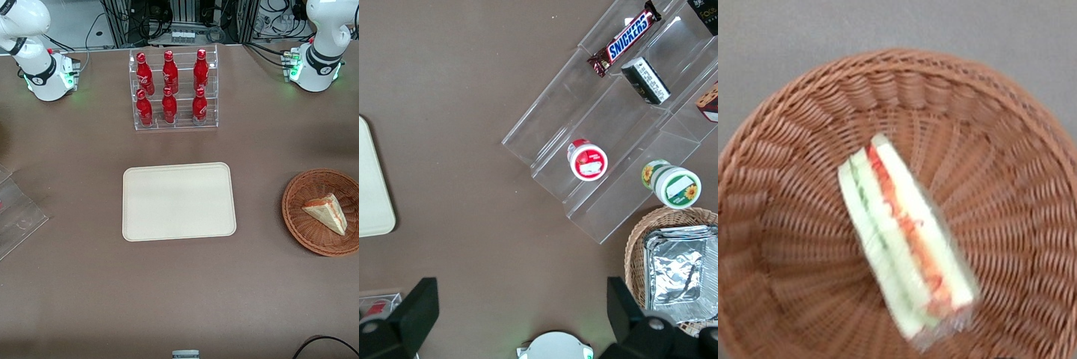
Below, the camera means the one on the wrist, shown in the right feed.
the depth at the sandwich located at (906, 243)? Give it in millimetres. 332
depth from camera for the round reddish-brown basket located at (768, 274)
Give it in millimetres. 418
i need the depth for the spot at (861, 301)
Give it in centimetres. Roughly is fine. 42
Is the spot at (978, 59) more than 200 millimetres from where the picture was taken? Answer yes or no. Yes.
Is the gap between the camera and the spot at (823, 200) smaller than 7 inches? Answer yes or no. No.
